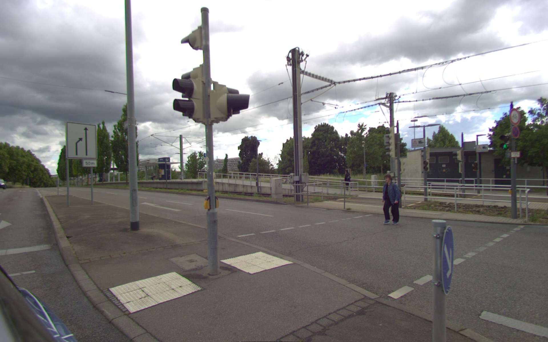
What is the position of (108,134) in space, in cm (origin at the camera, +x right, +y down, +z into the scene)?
(-2571, -546, 4531)

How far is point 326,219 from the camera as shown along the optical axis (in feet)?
32.4

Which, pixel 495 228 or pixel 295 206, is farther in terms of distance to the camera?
pixel 295 206

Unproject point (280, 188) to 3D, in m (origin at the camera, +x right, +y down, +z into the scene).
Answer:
(0.66, 1.06, 16.58)

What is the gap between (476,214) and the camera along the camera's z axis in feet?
36.1

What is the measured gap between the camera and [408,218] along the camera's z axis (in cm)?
1009

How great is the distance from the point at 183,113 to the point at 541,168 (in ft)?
116

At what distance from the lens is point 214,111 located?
407cm

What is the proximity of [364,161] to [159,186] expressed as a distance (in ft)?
96.5

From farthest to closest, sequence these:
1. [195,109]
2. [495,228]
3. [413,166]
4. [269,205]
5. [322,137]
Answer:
[322,137], [413,166], [269,205], [495,228], [195,109]

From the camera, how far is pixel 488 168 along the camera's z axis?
27460 millimetres

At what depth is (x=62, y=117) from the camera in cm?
1232

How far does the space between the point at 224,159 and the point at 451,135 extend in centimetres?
4059

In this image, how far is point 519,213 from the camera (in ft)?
38.4

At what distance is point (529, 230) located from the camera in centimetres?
805

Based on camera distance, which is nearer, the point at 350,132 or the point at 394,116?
the point at 394,116

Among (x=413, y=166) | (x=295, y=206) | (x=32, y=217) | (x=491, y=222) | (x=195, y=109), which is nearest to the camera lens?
(x=195, y=109)

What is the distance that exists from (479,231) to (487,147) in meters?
15.1

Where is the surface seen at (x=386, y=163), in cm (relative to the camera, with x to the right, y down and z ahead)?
(1784, -99, 4364)

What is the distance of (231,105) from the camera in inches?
159

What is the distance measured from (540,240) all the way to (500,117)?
24.0 meters

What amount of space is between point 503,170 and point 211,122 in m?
32.7

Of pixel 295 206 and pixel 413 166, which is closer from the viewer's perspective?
pixel 295 206
